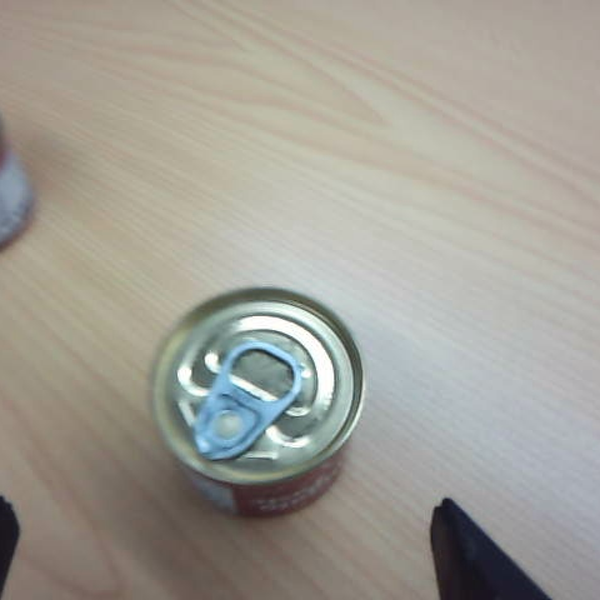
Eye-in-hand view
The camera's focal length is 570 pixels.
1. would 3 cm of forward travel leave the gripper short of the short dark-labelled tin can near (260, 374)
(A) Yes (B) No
A
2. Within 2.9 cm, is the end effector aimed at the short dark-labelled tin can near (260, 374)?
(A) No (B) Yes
B
